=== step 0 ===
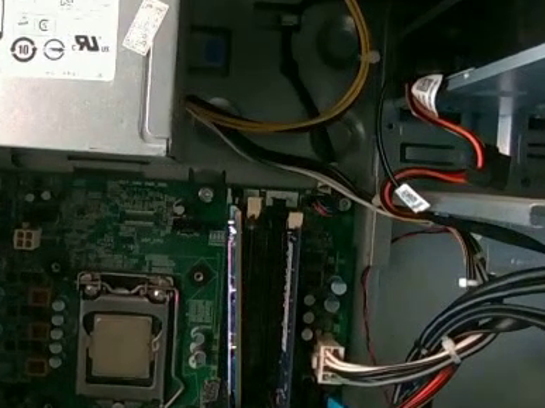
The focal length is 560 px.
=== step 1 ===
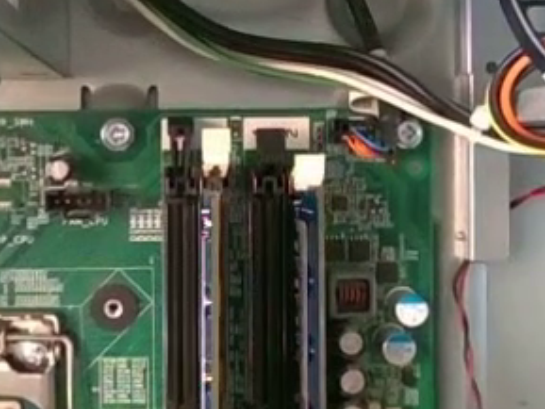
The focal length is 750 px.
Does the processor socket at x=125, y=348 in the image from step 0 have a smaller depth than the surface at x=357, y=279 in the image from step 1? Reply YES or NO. NO.
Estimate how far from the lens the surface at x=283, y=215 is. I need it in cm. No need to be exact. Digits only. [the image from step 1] 18
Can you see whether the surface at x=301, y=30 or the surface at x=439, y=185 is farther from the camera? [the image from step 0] surface at x=301, y=30
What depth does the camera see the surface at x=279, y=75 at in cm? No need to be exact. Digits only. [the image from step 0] 30
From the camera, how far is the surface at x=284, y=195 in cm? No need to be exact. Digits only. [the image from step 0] 29
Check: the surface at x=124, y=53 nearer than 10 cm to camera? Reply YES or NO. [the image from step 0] NO.
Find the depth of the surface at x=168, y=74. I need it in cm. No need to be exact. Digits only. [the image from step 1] 19
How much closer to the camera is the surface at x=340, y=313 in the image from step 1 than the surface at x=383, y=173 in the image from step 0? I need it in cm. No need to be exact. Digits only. 12
